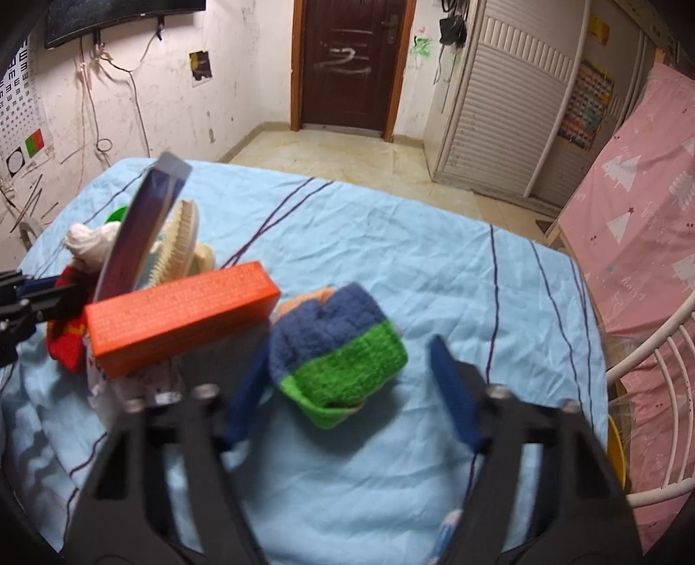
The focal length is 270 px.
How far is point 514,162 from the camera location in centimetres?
147.8

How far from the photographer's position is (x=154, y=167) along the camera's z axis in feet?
0.282

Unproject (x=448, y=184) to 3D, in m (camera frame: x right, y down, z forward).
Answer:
(0.681, -0.634, 1.724)

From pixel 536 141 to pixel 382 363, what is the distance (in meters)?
1.953

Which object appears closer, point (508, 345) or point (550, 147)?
point (508, 345)

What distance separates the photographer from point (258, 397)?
0.087 meters

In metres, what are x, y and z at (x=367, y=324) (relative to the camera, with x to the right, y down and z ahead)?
(0.006, 0.019, 0.103)

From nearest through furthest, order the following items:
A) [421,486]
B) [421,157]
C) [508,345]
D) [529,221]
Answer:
1. [421,486]
2. [508,345]
3. [529,221]
4. [421,157]

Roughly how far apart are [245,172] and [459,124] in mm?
1613

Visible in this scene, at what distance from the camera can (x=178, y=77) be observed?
878mm

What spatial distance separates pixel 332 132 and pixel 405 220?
7.583 feet

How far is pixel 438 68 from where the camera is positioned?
1.534m

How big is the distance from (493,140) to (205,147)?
72.88 inches

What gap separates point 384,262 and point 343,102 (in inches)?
90.06

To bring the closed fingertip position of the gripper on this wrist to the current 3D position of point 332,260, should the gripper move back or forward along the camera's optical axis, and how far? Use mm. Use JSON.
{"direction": "forward", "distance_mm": 37}

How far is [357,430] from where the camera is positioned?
0.344 feet

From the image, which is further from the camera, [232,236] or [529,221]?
[529,221]

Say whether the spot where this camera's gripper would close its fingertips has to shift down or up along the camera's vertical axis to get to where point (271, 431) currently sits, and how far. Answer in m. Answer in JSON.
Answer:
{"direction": "down", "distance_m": 0.033}

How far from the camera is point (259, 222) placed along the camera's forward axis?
0.602 feet

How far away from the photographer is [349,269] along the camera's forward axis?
0.164 metres

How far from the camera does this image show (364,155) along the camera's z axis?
1877 millimetres

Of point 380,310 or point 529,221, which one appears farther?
point 529,221

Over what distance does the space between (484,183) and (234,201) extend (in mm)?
1891

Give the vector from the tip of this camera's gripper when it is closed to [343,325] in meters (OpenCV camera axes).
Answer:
(-0.004, -0.017, -0.030)

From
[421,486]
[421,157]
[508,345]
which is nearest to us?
[421,486]

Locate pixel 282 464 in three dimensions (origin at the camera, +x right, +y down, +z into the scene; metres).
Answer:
(-0.030, 0.082, 0.091)

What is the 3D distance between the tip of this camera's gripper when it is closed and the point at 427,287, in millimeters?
61
